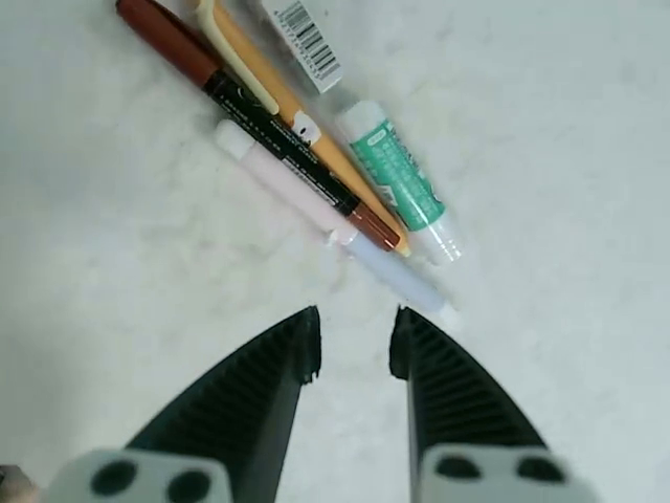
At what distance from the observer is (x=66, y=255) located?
185 millimetres

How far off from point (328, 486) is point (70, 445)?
118 mm

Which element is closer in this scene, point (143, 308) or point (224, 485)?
point (224, 485)

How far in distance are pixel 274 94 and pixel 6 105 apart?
0.320 ft

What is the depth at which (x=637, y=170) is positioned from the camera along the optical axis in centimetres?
25.3

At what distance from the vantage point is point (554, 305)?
0.253 meters

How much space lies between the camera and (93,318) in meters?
0.192

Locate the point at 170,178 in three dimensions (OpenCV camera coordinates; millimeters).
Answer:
(-71, -30, 191)

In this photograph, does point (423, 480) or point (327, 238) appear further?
point (327, 238)

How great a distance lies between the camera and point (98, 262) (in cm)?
18.9

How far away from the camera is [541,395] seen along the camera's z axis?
26.0 cm

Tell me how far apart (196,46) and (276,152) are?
4.9 cm

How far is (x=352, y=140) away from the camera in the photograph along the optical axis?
0.647 ft

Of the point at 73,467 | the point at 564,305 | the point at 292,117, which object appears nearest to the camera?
the point at 73,467

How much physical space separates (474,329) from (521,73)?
0.415 ft

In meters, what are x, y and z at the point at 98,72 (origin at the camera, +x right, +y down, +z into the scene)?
(-0.092, -0.067, 0.178)

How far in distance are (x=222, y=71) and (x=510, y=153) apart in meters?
0.138

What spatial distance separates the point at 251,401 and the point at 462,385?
1.72 inches

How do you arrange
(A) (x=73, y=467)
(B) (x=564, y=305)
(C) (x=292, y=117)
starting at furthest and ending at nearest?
(B) (x=564, y=305)
(C) (x=292, y=117)
(A) (x=73, y=467)

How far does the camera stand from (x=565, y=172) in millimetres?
241

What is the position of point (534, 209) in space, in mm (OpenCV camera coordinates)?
(96, -22, 239)

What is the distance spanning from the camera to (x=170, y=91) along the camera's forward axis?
18.6 centimetres

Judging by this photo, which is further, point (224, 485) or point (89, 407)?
point (89, 407)
